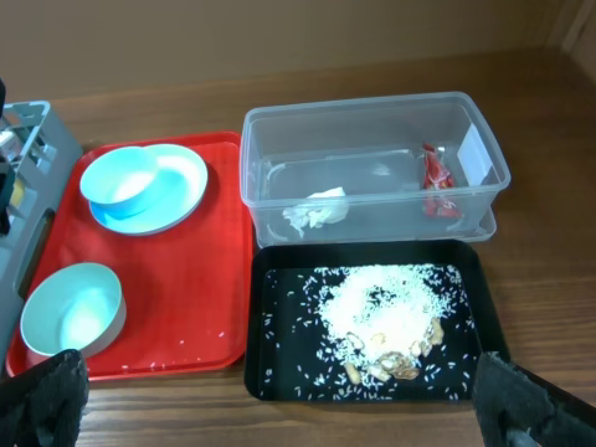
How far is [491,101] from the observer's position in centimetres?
70.5

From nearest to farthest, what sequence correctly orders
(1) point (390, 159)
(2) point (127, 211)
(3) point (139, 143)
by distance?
1. (2) point (127, 211)
2. (1) point (390, 159)
3. (3) point (139, 143)

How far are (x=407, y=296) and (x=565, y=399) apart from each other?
0.42 metres

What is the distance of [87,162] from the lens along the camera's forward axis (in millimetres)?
664

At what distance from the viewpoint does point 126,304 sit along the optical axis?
503 millimetres

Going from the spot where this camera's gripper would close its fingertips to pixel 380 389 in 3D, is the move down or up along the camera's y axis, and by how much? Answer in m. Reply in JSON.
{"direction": "down", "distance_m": 0.137}

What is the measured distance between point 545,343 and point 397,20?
58.8 cm

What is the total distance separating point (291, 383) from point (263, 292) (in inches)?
4.51

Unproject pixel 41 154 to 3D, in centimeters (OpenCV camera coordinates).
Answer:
(-38.7, -10.4, 58.6)

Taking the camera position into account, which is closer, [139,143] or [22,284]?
[22,284]

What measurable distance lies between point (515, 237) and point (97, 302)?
541 millimetres

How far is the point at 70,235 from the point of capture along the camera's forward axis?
1.895ft

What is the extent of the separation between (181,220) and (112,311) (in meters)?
0.15

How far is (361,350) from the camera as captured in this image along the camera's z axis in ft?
1.46

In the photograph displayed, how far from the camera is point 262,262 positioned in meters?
0.51

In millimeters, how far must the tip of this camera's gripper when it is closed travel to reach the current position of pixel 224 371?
382

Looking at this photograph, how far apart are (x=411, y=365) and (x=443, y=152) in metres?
0.32

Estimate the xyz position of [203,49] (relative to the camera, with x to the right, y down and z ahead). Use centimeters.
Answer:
(-18.2, -33.3, 75.6)

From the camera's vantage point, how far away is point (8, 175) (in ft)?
1.41

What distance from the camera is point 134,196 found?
0.55 m

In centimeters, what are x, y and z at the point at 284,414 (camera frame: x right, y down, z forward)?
(-1.4, 19.7, 41.5)

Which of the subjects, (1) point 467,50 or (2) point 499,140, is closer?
(2) point 499,140

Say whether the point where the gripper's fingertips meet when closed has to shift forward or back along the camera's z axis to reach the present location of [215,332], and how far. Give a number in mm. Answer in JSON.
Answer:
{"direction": "forward", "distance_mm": 378}

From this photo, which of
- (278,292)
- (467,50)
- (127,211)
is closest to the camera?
(278,292)

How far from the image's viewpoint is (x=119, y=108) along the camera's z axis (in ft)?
2.52

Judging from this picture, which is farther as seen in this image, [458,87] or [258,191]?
[458,87]

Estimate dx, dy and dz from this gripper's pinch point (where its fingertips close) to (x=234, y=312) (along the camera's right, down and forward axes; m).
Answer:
(-0.073, 0.073, 0.392)
